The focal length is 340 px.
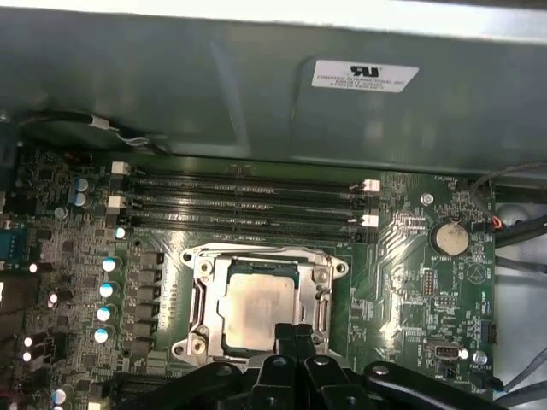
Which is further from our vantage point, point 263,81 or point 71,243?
point 71,243

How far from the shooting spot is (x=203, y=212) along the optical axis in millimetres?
209

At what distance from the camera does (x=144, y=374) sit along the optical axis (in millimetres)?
200

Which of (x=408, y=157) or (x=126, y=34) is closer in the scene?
(x=126, y=34)

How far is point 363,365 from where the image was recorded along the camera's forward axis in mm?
202

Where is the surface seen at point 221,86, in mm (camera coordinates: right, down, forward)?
(-18, -44, 121)

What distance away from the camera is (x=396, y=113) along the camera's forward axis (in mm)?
130

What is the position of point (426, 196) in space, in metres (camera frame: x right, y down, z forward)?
(0.097, -0.008, 0.211)

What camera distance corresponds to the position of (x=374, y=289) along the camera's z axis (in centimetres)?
20.7

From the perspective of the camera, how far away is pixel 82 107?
0.508ft

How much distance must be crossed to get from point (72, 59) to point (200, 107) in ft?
0.16

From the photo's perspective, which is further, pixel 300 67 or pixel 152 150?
pixel 152 150

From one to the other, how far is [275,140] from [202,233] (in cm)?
7.5

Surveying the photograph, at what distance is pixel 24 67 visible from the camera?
0.12 m

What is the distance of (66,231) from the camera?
209 mm

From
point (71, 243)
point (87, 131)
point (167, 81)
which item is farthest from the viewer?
point (71, 243)

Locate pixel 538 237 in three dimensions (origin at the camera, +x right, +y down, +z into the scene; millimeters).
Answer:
(181, 20, 227)

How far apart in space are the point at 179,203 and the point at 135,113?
66 millimetres

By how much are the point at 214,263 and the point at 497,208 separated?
19.1cm

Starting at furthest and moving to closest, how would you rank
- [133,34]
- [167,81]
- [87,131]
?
[87,131] > [167,81] > [133,34]

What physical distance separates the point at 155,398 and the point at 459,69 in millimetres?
126

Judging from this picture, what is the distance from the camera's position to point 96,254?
0.21 m

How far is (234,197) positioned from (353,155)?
75 millimetres
